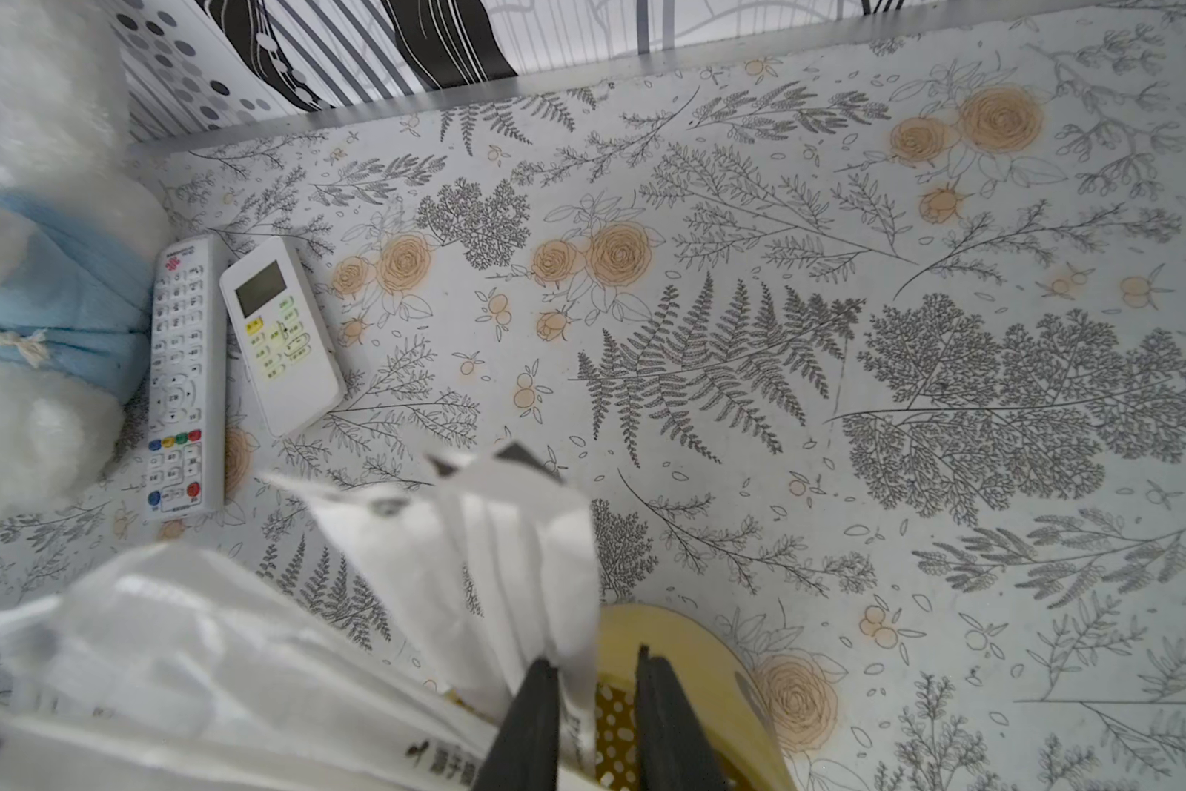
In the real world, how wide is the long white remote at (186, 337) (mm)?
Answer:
The long white remote at (186, 337) has a width of 50 millimetres.
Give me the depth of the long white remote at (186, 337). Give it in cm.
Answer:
Looking through the camera, the long white remote at (186, 337) is about 33.4 centimetres away.
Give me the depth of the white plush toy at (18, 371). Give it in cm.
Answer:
The white plush toy at (18, 371) appears at a camera distance of 28.3 centimetres.
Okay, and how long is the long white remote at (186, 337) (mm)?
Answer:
Measured end to end, the long white remote at (186, 337) is approximately 177 millimetres.
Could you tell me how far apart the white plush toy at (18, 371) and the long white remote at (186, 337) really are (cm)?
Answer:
Between the white plush toy at (18, 371) and the long white remote at (186, 337), the distance is 7.8 centimetres.
